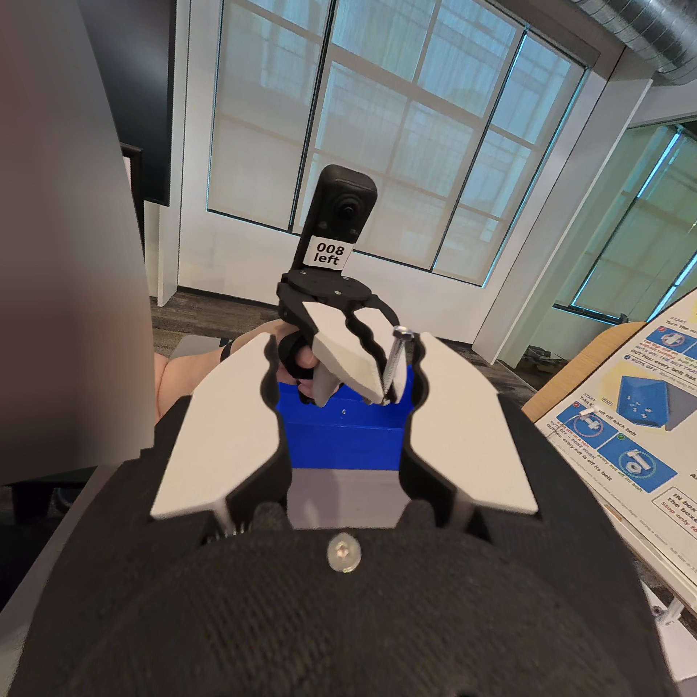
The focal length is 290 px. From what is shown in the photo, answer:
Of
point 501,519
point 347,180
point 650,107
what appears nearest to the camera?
point 501,519

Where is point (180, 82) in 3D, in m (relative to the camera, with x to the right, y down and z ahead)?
(-1.129, -1.784, 1.962)

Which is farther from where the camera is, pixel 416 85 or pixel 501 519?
pixel 416 85

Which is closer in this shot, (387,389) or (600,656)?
(600,656)

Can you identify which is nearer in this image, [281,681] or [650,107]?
[281,681]

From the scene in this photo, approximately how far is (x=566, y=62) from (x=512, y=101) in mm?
539

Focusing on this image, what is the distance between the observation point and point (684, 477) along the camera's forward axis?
0.32 meters

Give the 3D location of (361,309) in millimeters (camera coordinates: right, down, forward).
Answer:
(10, -30, 225)

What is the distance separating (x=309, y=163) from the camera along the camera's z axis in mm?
2519

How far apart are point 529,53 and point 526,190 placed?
1.07m

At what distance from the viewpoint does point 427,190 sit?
9.294 ft

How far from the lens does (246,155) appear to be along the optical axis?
7.853 feet

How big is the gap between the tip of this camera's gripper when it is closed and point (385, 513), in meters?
0.37

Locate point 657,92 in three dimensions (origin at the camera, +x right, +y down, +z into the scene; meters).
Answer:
(2.495, -2.070, 2.360)

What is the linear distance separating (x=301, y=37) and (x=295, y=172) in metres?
0.86

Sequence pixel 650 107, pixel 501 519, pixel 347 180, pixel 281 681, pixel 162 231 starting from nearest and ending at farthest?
pixel 281 681
pixel 501 519
pixel 347 180
pixel 162 231
pixel 650 107

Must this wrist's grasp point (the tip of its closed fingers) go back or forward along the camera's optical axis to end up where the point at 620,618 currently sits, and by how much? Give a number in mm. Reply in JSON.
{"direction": "back", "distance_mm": 99}

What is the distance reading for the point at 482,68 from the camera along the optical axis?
247.2cm

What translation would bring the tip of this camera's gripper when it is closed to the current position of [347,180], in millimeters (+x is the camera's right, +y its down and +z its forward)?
(1, -112, 62)

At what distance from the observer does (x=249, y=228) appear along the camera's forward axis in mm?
2585

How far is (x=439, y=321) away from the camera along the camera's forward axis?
3.46m

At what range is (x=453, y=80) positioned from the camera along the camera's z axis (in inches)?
97.03

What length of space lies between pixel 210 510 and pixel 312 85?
3062mm

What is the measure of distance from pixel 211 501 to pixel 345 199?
210 mm

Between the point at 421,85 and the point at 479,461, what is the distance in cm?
329.2

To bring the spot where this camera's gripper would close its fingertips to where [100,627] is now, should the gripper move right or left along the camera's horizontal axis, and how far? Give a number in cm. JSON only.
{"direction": "left", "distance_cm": 3.7}

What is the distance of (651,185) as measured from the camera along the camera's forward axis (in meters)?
3.29
